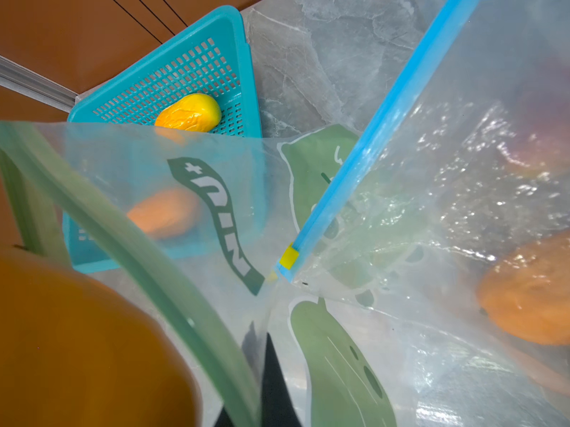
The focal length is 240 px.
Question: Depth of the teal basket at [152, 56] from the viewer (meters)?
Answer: 0.302

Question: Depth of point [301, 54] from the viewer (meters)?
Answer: 0.347

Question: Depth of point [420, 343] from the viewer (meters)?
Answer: 0.271

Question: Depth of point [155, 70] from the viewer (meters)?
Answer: 0.318

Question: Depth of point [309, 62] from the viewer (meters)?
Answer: 0.341

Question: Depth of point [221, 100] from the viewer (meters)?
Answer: 0.374

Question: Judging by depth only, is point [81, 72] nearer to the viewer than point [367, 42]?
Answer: No.

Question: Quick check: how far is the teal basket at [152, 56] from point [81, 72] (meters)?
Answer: 0.372

